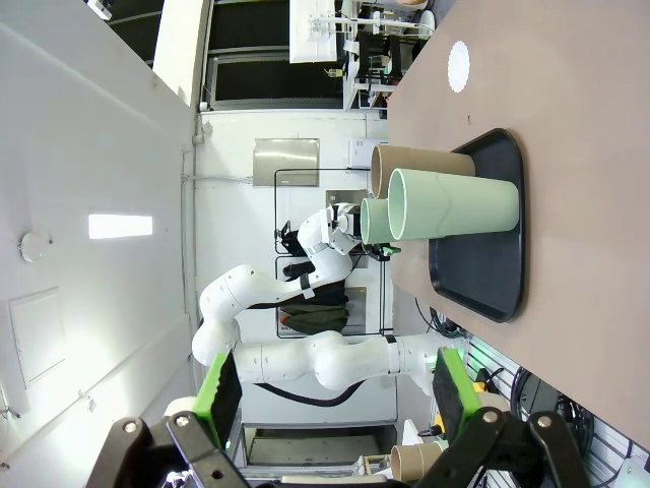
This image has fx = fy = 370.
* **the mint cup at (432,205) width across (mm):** 70
